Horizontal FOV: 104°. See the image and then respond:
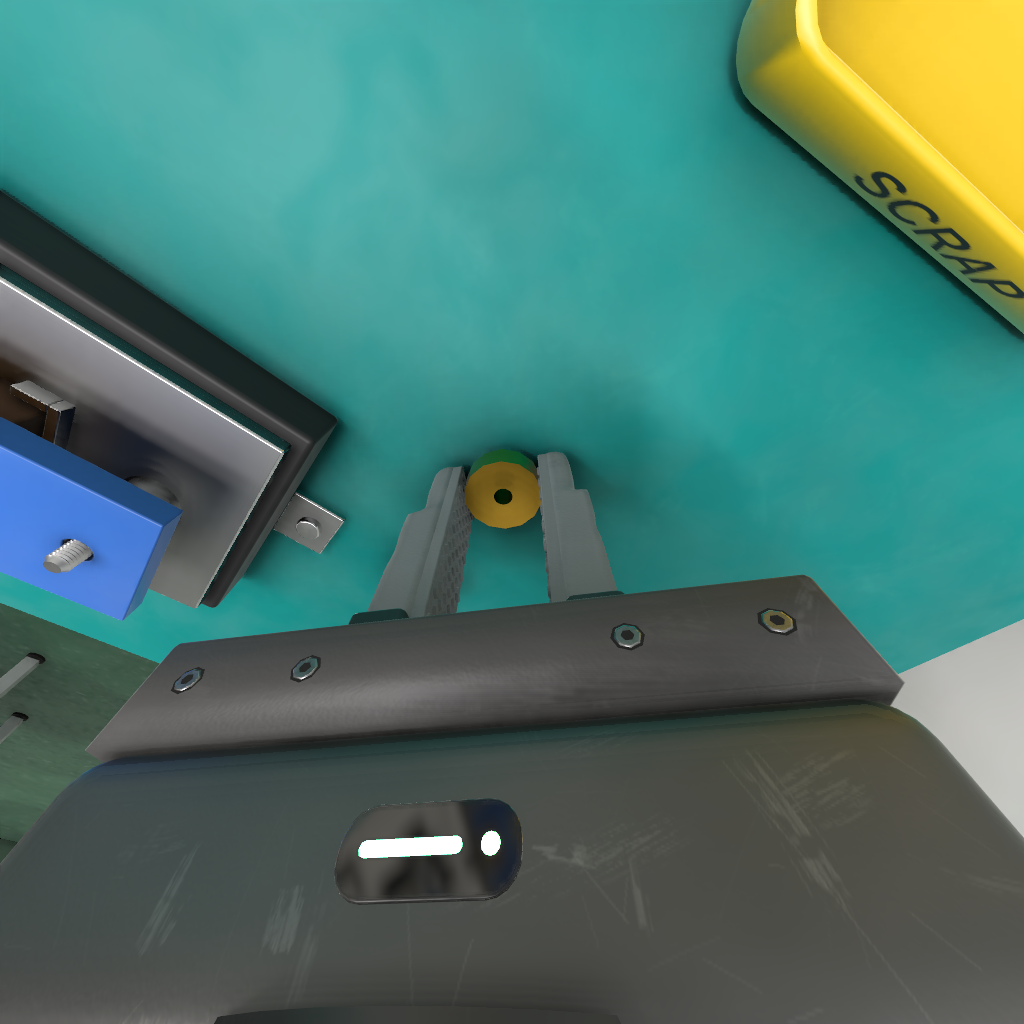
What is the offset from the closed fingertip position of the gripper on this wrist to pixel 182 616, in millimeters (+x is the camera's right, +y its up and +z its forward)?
(-165, -64, 50)

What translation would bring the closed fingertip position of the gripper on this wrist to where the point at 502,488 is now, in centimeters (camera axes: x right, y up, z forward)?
(0.0, -0.3, -1.1)

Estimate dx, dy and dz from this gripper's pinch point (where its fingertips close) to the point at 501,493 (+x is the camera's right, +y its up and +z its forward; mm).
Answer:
(-1, -4, -1)

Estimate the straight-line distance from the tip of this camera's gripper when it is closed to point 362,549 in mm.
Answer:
74

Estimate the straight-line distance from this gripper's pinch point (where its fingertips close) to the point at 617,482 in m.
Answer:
0.045

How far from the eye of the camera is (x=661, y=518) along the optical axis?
16.7cm

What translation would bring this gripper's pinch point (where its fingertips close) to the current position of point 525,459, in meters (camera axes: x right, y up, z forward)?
(0.008, 0.008, -0.010)

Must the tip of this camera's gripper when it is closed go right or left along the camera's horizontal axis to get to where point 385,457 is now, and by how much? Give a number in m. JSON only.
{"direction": "left", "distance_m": 0.046}

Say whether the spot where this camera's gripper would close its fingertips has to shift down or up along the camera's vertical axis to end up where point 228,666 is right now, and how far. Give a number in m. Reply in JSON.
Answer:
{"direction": "down", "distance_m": 0.037}

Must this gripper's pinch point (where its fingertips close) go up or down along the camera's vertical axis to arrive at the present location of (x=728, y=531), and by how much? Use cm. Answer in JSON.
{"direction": "down", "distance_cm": 1.9}

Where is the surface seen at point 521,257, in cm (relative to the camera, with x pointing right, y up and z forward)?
(0.3, 7.5, 11.7)

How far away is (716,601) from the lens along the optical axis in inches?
2.39

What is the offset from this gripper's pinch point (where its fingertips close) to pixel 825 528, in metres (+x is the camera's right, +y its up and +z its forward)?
(0.136, -0.018, 0.016)

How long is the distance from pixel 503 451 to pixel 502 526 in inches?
1.11

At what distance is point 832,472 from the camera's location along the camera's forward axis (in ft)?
0.505

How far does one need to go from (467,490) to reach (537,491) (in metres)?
0.025

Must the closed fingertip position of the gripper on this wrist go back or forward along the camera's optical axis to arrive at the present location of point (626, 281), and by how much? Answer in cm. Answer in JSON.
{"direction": "back", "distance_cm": 3.3}

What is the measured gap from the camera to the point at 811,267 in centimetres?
11.7

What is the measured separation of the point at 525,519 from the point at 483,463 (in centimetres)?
2.7

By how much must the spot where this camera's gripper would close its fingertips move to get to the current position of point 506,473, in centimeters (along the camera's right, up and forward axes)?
(0.1, 0.2, -1.5)
